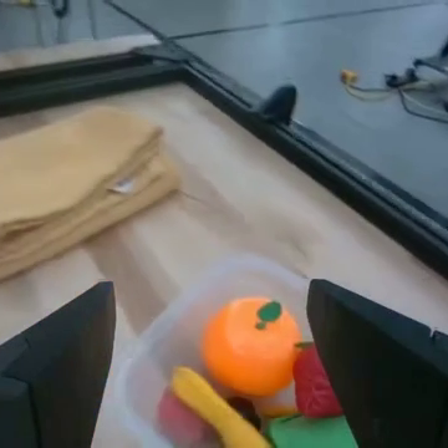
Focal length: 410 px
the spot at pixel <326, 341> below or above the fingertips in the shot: below
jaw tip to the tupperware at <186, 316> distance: 10 centimetres
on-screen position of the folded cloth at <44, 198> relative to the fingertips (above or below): above
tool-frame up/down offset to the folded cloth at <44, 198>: down: 3 centimetres
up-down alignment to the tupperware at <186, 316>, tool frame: down: 6 centimetres
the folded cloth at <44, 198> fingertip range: 21 centimetres
